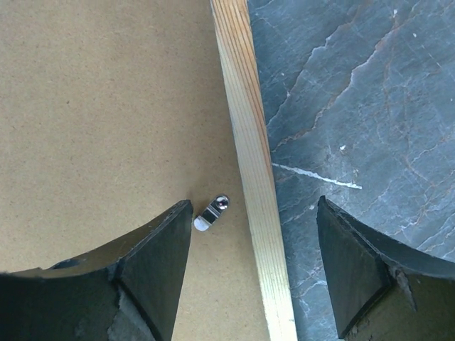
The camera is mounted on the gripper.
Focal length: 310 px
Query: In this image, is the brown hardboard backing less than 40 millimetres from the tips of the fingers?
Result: no
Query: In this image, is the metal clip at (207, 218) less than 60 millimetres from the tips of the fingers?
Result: yes
